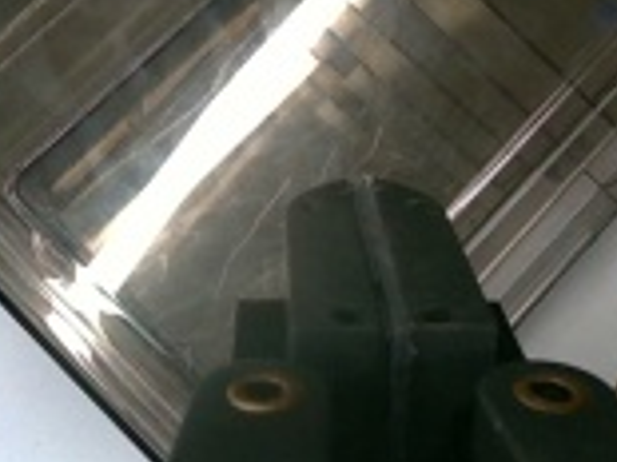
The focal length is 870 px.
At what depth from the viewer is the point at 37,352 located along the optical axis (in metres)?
0.208

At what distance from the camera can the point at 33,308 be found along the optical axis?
0.108 metres

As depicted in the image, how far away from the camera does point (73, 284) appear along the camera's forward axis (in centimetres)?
11.0

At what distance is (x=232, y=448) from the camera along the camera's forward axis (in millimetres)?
68

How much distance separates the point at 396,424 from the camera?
0.274ft

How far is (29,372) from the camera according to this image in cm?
20.7

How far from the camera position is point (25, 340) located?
208 millimetres

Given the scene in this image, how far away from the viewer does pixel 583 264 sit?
22.5cm
